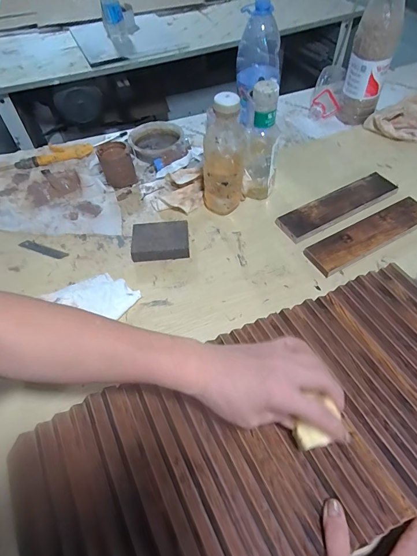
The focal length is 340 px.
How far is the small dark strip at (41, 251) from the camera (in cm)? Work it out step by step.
Endpoints: (22, 242), (65, 257)
Actual size ≈ 8.3 cm
Size in the image = √((65 - 22)² + (257 - 242)²) = 46 px
Distance from the camera = focal length × actual size / size in the image = 340 × 8.3 / 46 = 61.3 cm
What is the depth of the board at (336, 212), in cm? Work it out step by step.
Endpoints: (283, 231), (389, 180)
Actual size ≈ 22.6 cm
Size in the image = √((389 - 283)² + (231 - 180)²) = 118 px
Distance from the camera = focal length × actual size / size in the image = 340 × 22.6 / 118 = 65.1 cm
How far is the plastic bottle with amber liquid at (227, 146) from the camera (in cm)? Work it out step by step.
Endpoints: (226, 91), (223, 215)
Actual size ≈ 21.8 cm
Size in the image = √((226 - 223)² + (215 - 91)²) = 124 px
Distance from the camera = focal length × actual size / size in the image = 340 × 21.8 / 124 = 59.8 cm
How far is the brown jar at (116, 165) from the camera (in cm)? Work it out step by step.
Endpoints: (109, 142), (125, 188)
Actual size ≈ 10.4 cm
Size in the image = √((125 - 109)² + (188 - 142)²) = 49 px
Distance from the camera = focal length × actual size / size in the image = 340 × 10.4 / 49 = 72.2 cm
